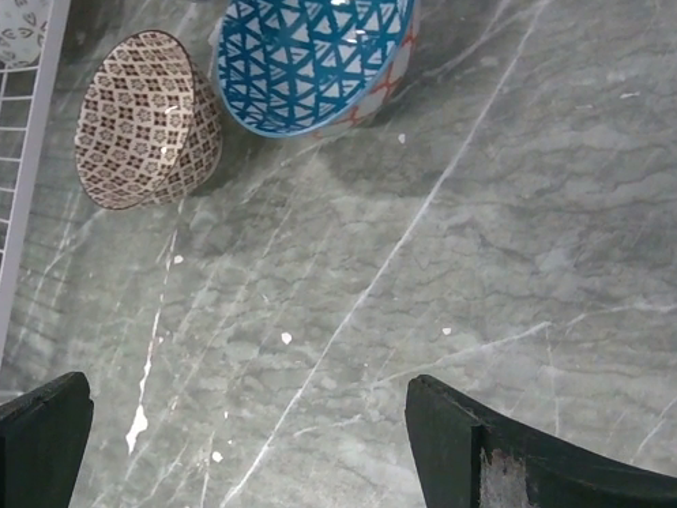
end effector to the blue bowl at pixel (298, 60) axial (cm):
23.8
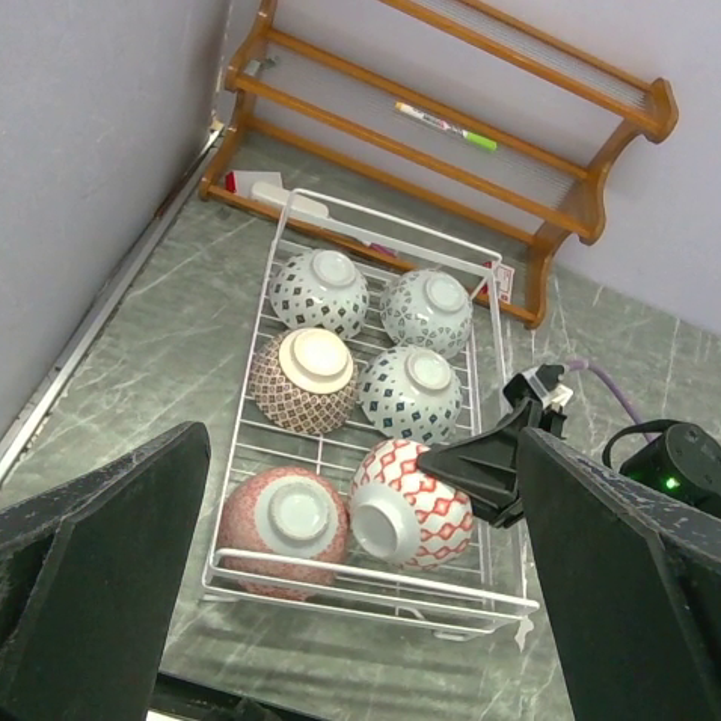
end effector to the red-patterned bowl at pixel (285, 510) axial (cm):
13.4
